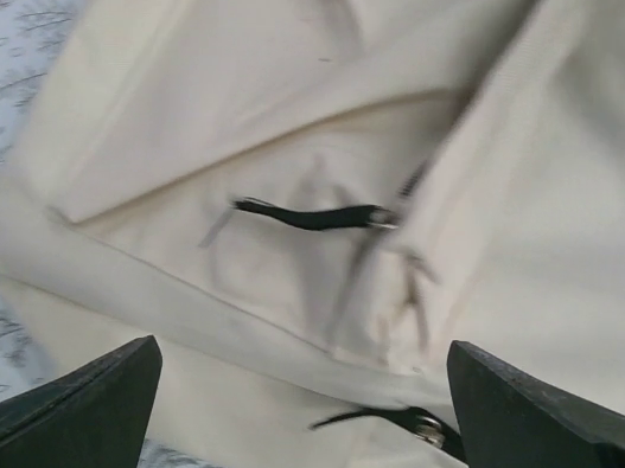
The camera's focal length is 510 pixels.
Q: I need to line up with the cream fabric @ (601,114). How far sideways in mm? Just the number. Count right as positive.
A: +132
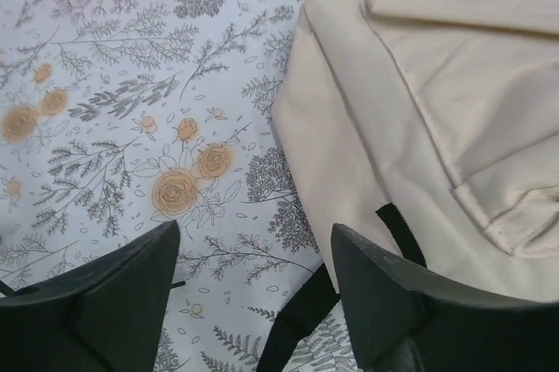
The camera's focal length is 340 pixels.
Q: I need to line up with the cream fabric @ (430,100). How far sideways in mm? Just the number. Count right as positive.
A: +90
